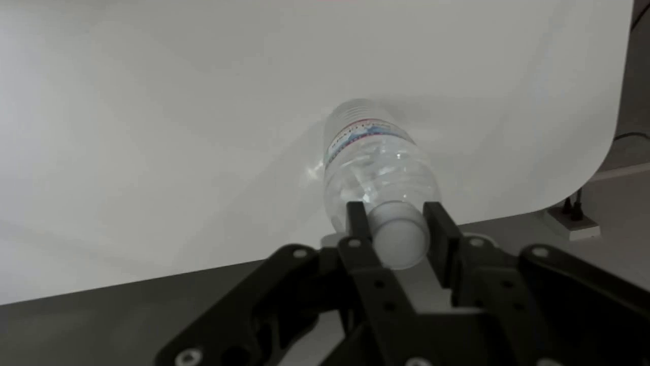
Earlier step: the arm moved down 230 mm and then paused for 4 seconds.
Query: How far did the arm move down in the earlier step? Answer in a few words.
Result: 230 mm
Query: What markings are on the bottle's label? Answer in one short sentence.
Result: The label has a blue and white design with red along its edge.
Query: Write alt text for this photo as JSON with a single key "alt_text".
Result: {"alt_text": "A black robot gripper reaching around the white cap of a clear plastic bottle on a white table"}
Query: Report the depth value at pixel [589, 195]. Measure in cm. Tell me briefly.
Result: Around 117.9 centimetres.
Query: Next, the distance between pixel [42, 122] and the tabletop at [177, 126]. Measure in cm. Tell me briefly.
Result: 13.0 centimetres
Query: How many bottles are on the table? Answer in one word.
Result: One
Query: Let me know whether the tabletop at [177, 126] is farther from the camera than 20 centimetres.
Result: Yes
